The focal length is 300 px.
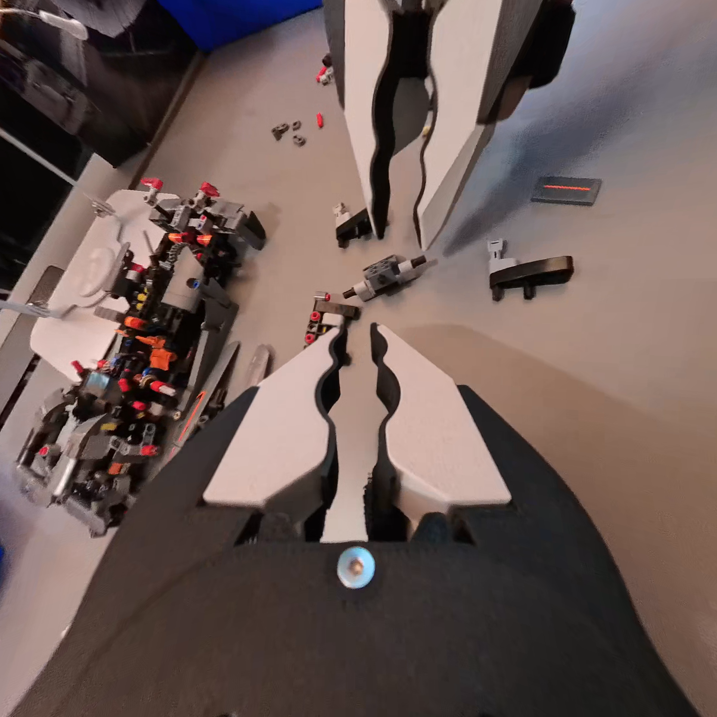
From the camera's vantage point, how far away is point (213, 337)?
0.787 ft

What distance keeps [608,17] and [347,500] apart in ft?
1.172

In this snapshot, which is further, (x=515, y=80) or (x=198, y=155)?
(x=198, y=155)

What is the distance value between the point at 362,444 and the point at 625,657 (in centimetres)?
14.5

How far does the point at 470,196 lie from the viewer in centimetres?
20.3

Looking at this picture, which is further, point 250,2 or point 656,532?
point 250,2

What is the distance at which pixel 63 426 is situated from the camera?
0.748ft

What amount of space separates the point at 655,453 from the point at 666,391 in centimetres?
2.9

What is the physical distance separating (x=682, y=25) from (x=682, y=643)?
12.73 inches

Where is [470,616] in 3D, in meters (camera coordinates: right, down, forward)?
(0.016, 0.038, 0.044)

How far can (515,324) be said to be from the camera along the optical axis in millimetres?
170

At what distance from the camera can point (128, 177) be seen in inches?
15.80

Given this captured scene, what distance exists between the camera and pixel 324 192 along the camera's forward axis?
0.840ft

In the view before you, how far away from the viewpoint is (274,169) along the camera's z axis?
290 mm

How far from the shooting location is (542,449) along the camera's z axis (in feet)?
0.487

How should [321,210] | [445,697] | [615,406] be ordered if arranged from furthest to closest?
[321,210] > [615,406] > [445,697]

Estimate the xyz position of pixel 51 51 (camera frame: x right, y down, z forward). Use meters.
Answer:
(-0.317, -0.317, 0.310)

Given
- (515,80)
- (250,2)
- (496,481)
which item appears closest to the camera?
(496,481)

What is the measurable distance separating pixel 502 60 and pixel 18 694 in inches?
19.27

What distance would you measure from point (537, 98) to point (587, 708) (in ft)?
0.954

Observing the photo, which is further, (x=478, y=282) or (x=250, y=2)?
(x=250, y=2)

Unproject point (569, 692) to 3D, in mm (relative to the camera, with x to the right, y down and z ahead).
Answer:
(26, 42, 38)

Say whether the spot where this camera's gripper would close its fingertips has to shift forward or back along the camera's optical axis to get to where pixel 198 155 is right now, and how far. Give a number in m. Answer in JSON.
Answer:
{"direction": "forward", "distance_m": 0.198}

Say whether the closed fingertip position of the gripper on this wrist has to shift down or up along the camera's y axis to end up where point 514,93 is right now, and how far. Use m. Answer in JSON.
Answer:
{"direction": "up", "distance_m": 0.095}

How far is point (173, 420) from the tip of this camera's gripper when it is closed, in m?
0.191

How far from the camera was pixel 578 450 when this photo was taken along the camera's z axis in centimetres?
14.3

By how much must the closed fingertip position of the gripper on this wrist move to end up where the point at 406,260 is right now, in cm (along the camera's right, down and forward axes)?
(3.3, -5.2, 5.6)
